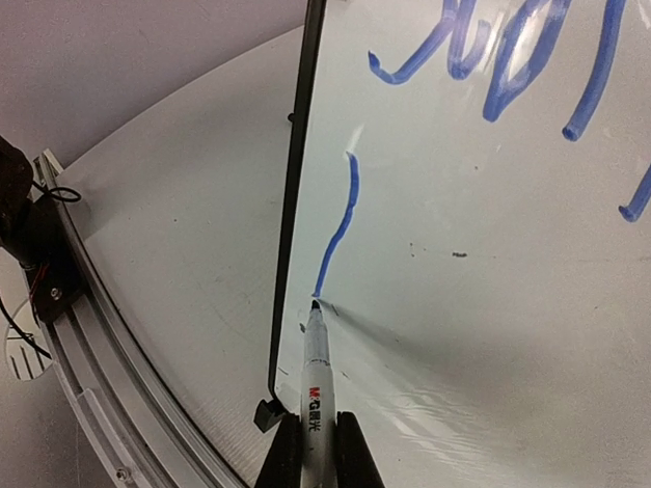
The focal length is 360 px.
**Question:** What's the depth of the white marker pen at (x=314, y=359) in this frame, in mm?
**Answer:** About 109 mm

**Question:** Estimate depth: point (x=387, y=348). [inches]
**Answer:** About 4.9 in

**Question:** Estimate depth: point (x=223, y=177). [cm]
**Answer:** About 40.3 cm

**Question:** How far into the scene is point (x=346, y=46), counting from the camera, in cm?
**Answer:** About 7.9 cm

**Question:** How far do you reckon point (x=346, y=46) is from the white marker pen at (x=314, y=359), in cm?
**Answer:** About 9.1 cm

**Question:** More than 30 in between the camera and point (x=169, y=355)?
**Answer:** No

